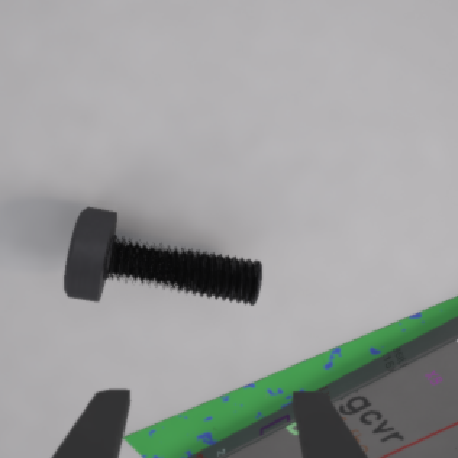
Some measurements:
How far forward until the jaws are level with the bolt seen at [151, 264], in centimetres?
Around 4.6cm.
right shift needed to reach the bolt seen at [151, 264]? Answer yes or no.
No.
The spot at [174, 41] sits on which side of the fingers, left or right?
Left.
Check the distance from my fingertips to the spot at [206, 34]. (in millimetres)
Around 102mm.
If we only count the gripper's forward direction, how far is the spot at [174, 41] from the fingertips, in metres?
Around 0.050m.
